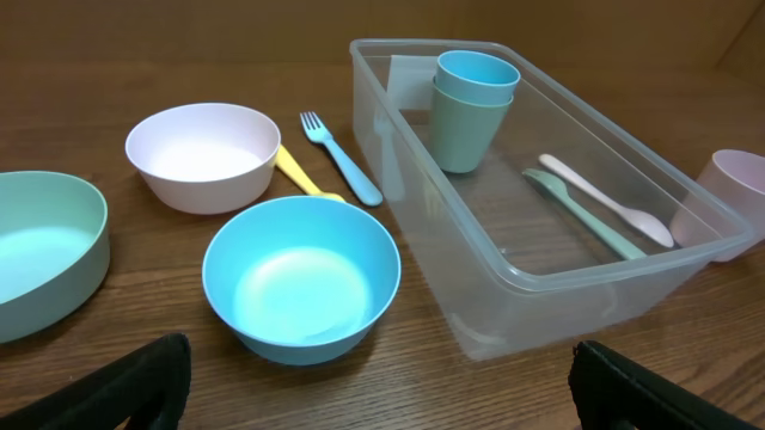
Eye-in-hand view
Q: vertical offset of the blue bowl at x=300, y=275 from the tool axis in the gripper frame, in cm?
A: down 9.0
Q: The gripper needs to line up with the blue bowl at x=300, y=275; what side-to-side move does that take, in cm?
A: left 6.0
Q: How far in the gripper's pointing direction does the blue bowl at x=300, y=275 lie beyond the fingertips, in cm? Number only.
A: 16.3
